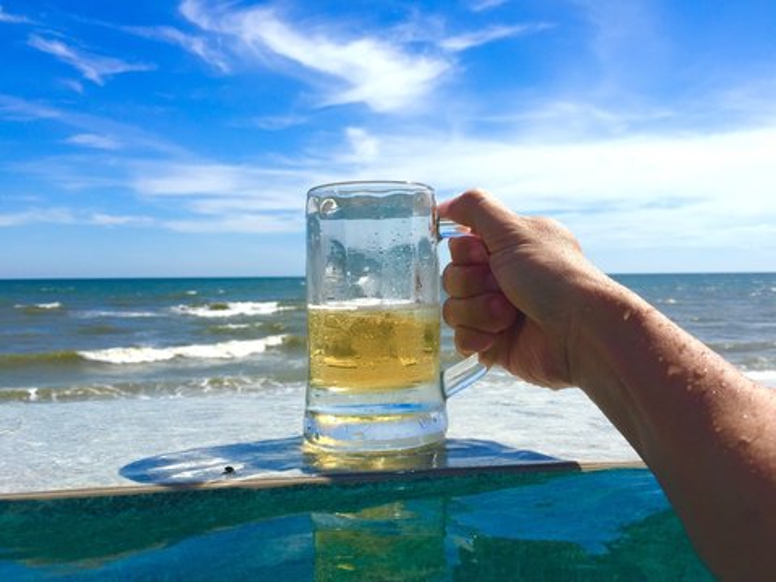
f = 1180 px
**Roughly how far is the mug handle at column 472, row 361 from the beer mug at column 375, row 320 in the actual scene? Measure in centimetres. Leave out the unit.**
8.6

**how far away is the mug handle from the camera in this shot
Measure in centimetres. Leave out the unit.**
69.3

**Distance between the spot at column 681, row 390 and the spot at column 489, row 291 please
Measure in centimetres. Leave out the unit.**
21.6

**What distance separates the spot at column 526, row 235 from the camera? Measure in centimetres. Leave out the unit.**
64.8

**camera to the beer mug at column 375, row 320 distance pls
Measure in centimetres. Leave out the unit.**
63.3

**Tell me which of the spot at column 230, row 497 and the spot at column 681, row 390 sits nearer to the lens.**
spot at column 681, row 390

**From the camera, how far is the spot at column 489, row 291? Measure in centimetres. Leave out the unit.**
68.8

